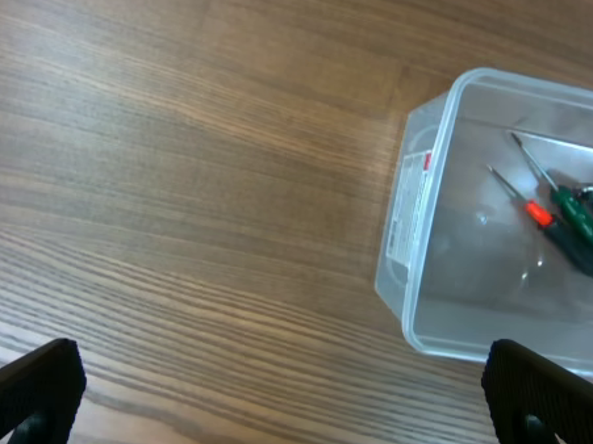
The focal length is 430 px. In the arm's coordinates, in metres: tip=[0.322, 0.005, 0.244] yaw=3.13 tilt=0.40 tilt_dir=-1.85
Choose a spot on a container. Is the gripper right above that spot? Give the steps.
Container: at (477, 285)
Where the gripper would land: (253, 229)
Gap right in the picture ~ 0.200 m
Gap up in the picture ~ -0.053 m
Picture right, in the arm's axes = (cos(yaw), sin(yaw)) = (cos(3.13), sin(3.13)) = (-1.000, 0.012)
Picture up, in the arm's axes = (-sin(yaw), cos(yaw)) = (-0.012, -1.000)
Move = gap right * picture right + gap up * picture up = 0.200 * (-1.000, 0.012) + (-0.053) * (-0.012, -1.000) = (-0.199, 0.055) m
New position = tip + move = (0.322, 0.005) + (-0.199, 0.055) = (0.123, 0.060) m
Length of the move = sqrt((-0.199)**2 + 0.055**2) = 0.206 m
Lined up (within 0.02 m)? 0.206 >= 0.02, so no
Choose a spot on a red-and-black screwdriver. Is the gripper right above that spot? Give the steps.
Red-and-black screwdriver: at (589, 260)
Where the gripper would land: (253, 229)
Gap right in the picture ~ 0.299 m
Gap up in the picture ~ -0.030 m
Picture right, in the arm's axes = (cos(yaw), sin(yaw)) = (cos(3.13), sin(3.13)) = (-1.000, 0.012)
Picture up, in the arm's axes = (-sin(yaw), cos(yaw)) = (-0.012, -1.000)
Move = gap right * picture right + gap up * picture up = 0.299 * (-1.000, 0.012) + (-0.030) * (-0.012, -1.000) = (-0.299, 0.034) m
New position = tip + move = (0.322, 0.005) + (-0.299, 0.034) = (0.023, 0.039) m
Length of the move = sqrt((-0.299)**2 + 0.034**2) = 0.301 m
Lined up (within 0.02 m)? 0.301 >= 0.02, so no
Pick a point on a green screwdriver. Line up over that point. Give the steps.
Green screwdriver: at (573, 213)
Where the gripper would land: (253, 229)
Gap right in the picture ~ 0.280 m
Gap up in the picture ~ 0.013 m
Picture right, in the arm's axes = (cos(yaw), sin(yaw)) = (cos(3.13), sin(3.13)) = (-1.000, 0.012)
Picture up, in the arm's axes = (-sin(yaw), cos(yaw)) = (-0.012, -1.000)
Move = gap right * picture right + gap up * picture up = 0.280 * (-1.000, 0.012) + 0.013 * (-0.012, -1.000) = (-0.280, -0.010) m
New position = tip + move = (0.322, 0.005) + (-0.280, -0.010) = (0.042, -0.005) m
Length of the move = sqrt((-0.280)**2 + (-0.010)**2) = 0.280 m
Lined up already (within 0.02 m)? 0.280 >= 0.02, so no
